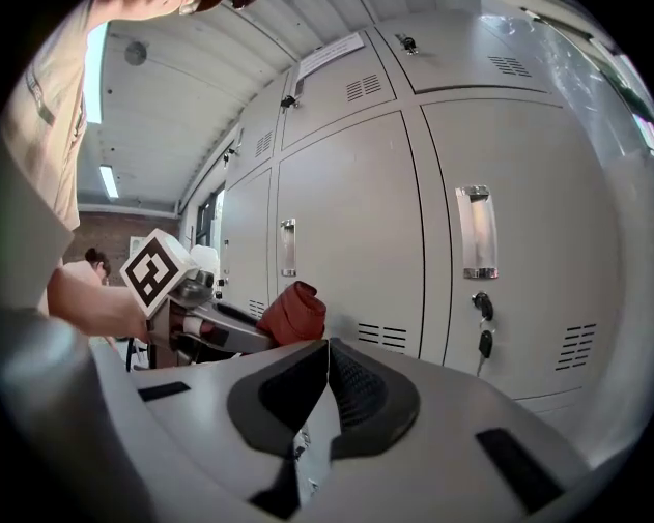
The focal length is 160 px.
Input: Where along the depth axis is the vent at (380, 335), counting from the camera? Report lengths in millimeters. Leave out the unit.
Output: 193
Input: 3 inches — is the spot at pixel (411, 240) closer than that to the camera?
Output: no
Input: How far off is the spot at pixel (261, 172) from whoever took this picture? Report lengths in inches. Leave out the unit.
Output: 13.5
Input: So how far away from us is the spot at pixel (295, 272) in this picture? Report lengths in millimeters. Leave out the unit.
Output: 276
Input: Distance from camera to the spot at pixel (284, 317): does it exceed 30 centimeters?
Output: no
